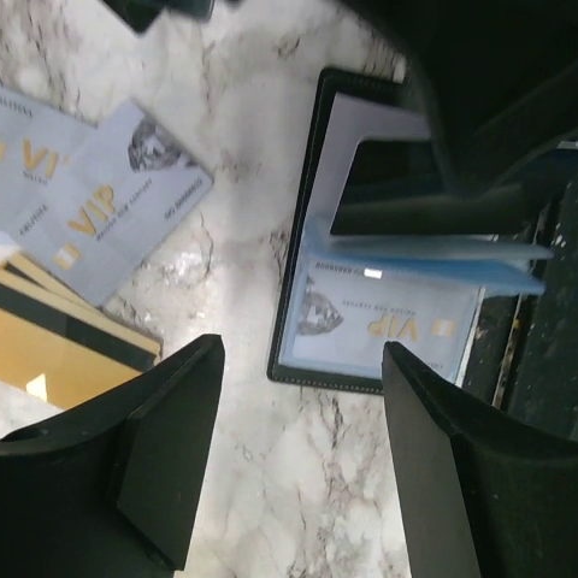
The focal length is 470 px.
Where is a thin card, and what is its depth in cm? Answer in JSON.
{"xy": [131, 183], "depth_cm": 22.1}
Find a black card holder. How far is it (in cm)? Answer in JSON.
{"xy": [335, 81], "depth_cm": 22.2}
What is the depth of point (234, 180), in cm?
23.0
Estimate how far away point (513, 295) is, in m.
0.277
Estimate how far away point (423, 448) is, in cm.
9.2
